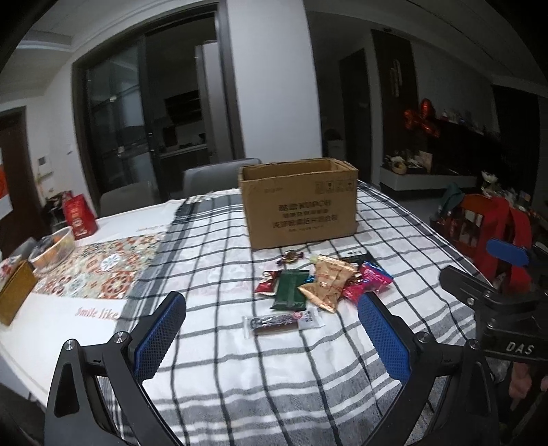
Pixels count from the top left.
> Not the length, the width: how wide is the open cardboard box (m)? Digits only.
0.223
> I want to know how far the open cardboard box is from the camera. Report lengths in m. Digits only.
0.397
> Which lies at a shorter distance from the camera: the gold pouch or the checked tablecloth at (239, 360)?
checked tablecloth
